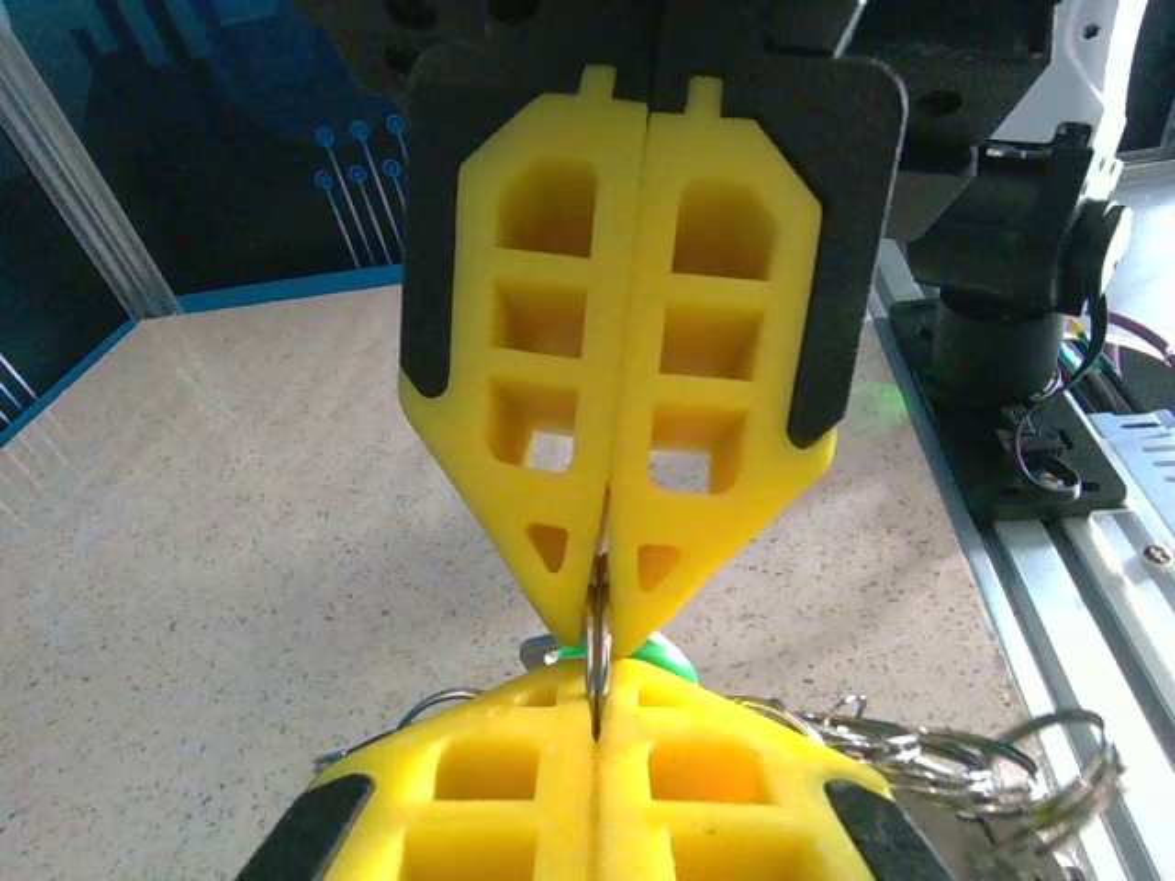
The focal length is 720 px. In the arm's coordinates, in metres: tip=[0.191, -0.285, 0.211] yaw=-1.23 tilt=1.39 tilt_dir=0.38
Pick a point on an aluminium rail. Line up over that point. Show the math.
Aluminium rail: pixel (1084, 588)
Going straight down, the gripper lands at: (597, 702)
Gap right in the image ≈ 0.177 m
Gap up in the image ≈ 0.157 m
Image right, in the arm's axes = (cos(yaw), sin(yaw)) = (cos(-1.23), sin(-1.23)) = (0.334, -0.942)
Image up, in the arm's axes = (-sin(yaw), cos(yaw)) = (0.942, 0.334)
Move = gap right × image right + gap up × image up = 0.177 × (0.334, -0.942) + 0.157 × (0.942, 0.334) = (0.207, -0.114) m
Goal = tip + move = (0.191, -0.285) + (0.207, -0.114) = (0.398, -0.399) m
Distance to move = √(0.207² + (-0.114)²) = 0.236 m
Lined up to begin with (within 0.02 m)? 0.236 ≥ 0.02, so no
